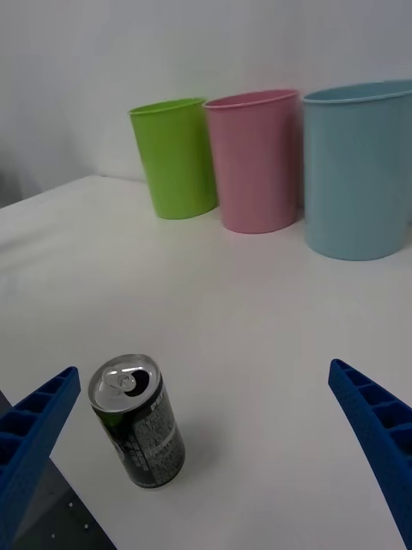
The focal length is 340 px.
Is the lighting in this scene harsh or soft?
The lighting is soft, with only faint shadows on the white surface.
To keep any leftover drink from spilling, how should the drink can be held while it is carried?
Upright
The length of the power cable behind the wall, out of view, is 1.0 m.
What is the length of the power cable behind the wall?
The power cable behind the wall is 1.0 m long.
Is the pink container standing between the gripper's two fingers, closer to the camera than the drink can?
No
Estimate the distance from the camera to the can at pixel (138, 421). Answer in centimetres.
Roughly 23.1cm.
